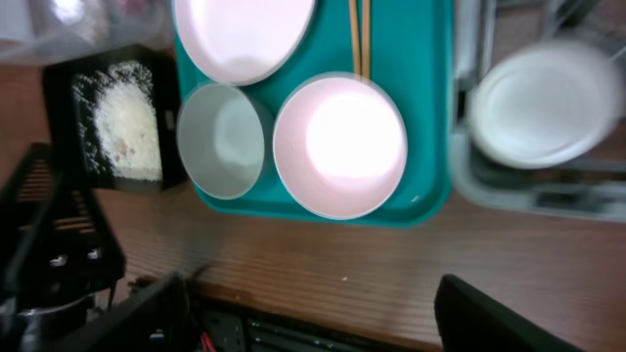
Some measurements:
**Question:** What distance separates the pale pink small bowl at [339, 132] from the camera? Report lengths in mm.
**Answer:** 301

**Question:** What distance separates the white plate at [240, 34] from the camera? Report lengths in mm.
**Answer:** 346

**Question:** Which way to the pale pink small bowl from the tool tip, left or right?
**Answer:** right

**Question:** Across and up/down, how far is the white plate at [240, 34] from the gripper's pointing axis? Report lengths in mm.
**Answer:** left by 78, up by 67

